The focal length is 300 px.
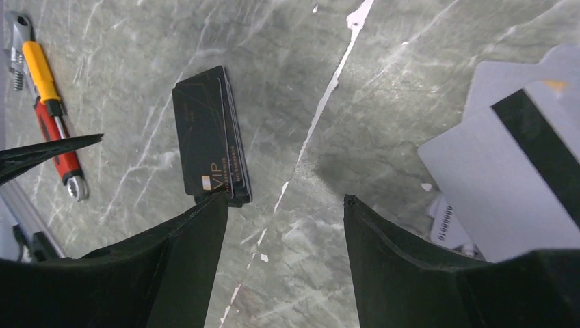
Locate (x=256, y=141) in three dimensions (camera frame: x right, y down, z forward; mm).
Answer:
(-26, -14, 199)

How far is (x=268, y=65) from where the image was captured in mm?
184

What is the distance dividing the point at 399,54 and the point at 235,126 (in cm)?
11.4

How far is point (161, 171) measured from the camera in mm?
263

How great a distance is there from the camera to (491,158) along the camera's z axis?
0.418 feet

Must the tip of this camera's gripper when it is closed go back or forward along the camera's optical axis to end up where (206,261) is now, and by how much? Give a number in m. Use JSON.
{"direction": "back", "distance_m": 0.035}

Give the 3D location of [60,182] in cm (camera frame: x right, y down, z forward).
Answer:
(-31.5, 2.6, 39.4)

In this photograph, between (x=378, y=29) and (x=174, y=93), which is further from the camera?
(x=174, y=93)

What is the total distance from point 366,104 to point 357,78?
1.4 cm

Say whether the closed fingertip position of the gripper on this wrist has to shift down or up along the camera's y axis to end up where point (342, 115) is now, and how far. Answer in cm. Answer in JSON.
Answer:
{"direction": "up", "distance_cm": 4.5}

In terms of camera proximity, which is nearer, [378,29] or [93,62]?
[378,29]

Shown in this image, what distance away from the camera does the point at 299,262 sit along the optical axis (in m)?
0.195

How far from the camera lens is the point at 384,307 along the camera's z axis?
0.262 ft

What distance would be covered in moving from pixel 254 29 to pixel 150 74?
0.382 ft

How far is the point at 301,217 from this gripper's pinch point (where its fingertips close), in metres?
0.043

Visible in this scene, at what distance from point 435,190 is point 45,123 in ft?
1.396

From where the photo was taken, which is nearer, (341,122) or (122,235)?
(341,122)

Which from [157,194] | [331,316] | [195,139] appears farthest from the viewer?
[157,194]

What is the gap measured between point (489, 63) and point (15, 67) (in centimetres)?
51.4

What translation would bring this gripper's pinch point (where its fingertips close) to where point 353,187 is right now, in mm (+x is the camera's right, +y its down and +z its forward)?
(38, -5, 17)

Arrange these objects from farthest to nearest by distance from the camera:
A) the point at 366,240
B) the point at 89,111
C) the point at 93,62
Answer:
the point at 89,111, the point at 93,62, the point at 366,240

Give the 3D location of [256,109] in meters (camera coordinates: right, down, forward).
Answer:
(-0.025, -0.035, 0.195)

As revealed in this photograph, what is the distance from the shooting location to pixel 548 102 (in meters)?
0.114

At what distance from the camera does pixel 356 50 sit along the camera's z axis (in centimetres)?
15.3

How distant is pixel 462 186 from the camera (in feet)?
0.442

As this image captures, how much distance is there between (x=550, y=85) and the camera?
113 millimetres
